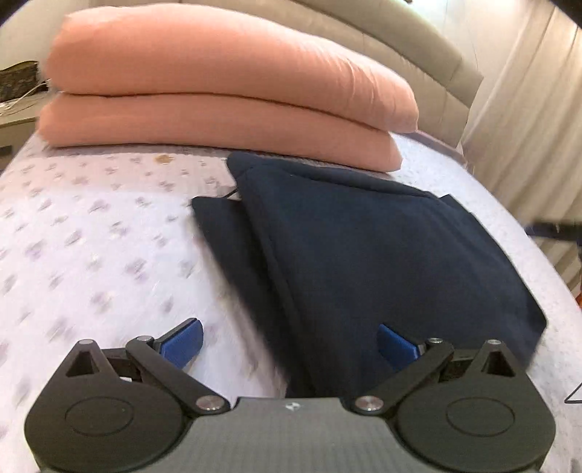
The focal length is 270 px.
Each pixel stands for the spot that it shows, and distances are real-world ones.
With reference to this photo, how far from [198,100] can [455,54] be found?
1374 millimetres

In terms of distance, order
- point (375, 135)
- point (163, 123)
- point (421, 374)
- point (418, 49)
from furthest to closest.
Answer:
point (418, 49)
point (375, 135)
point (163, 123)
point (421, 374)

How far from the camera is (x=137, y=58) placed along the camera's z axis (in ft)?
0.720

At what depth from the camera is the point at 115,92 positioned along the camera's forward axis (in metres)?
0.240

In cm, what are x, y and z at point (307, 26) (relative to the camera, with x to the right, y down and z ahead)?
(5.1, -74.0, 65.0)

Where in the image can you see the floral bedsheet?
[91,236]

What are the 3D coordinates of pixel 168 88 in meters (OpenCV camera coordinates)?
(-0.156, -0.206, 0.268)

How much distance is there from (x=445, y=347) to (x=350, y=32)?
3.417 feet

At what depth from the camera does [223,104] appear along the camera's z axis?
317 mm

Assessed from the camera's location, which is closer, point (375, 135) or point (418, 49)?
point (375, 135)

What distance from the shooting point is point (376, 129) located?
0.419 meters

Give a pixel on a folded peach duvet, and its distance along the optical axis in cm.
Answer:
(218, 90), 29.7 cm

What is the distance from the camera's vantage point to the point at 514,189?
128.2 centimetres

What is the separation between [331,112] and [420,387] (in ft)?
1.288

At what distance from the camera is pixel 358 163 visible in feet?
1.484

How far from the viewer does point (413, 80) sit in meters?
0.939

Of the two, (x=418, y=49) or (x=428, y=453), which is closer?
(x=428, y=453)

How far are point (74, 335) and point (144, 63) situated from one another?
11.89 inches

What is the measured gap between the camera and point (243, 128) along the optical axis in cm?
35.4
